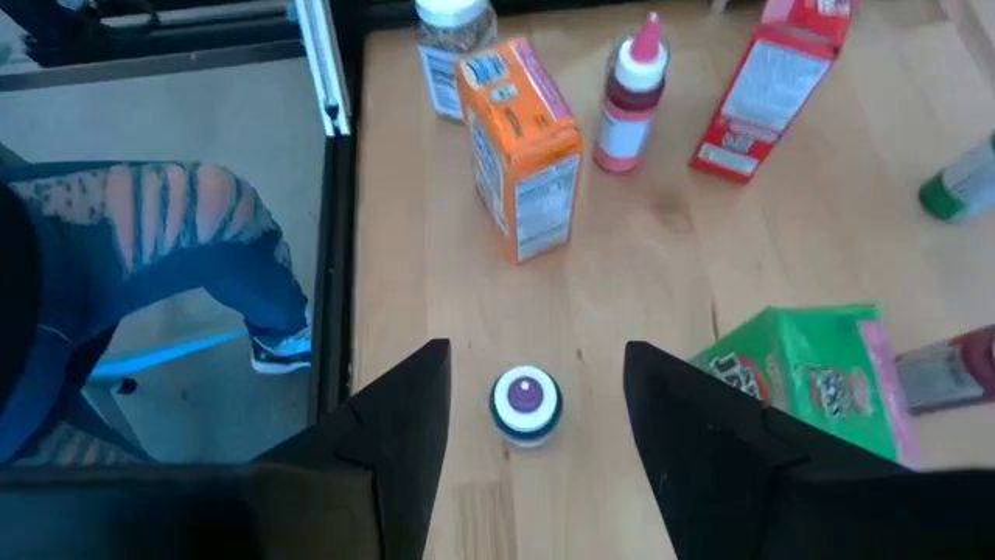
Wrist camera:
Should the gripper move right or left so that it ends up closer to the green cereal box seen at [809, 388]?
right
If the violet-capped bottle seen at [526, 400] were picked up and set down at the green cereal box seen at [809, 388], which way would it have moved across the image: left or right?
right
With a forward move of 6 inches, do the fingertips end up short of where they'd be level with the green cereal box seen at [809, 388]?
no
